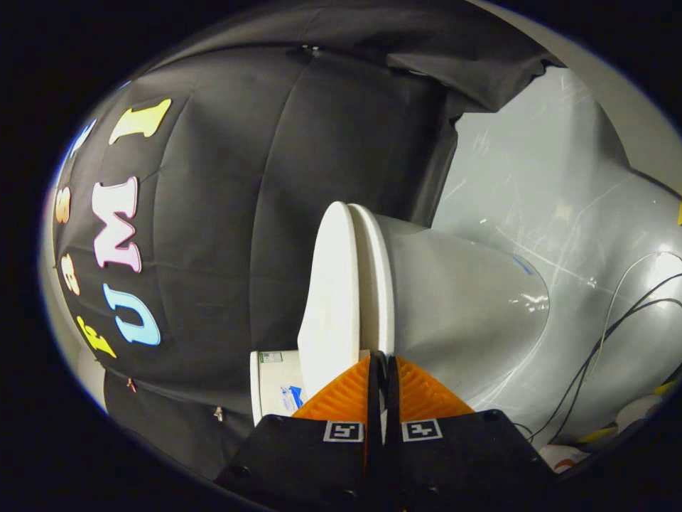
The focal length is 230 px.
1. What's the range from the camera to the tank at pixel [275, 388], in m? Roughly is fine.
Around 0.45m
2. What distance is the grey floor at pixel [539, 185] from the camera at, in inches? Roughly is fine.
Around 13in
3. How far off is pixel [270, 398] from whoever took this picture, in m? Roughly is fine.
Around 0.42m
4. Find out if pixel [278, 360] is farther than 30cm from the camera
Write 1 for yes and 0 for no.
1
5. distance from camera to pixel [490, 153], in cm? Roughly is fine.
Around 49cm
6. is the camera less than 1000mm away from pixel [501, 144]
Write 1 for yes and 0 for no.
1
